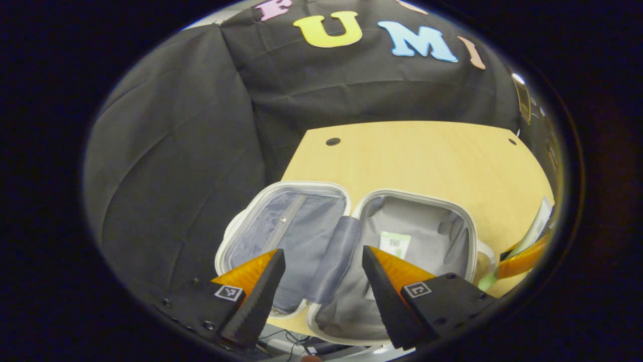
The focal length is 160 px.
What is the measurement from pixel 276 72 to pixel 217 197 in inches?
36.98

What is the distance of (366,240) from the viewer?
0.292 m

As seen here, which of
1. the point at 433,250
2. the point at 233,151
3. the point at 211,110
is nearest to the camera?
the point at 433,250

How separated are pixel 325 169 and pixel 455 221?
1.368ft

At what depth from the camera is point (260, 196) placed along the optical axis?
382 millimetres

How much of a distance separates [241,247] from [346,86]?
96.7cm

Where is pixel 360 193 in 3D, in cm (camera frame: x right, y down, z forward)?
(10.1, 3.3, 41.8)

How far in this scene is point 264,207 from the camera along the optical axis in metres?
0.375

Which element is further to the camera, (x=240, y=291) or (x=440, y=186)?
(x=440, y=186)

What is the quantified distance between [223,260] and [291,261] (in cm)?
15.3

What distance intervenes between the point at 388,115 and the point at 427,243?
84.2cm

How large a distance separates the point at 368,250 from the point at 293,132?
110.3 centimetres

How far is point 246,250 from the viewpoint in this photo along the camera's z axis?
298 mm

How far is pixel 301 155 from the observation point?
2.088ft

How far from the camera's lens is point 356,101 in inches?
31.96

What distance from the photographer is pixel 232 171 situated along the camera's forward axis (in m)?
0.875

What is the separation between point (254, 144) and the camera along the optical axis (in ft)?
3.500

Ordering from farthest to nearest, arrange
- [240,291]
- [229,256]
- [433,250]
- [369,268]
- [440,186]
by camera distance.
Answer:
[440,186], [229,256], [433,250], [369,268], [240,291]

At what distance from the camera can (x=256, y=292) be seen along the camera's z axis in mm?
68

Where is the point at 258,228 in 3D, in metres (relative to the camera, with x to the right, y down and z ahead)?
(-0.147, 0.118, 0.338)

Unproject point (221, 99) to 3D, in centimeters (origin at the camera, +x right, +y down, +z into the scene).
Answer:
(-63.6, -59.3, 73.1)

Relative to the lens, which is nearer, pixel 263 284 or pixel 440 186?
pixel 263 284

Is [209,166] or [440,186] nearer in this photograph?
[440,186]
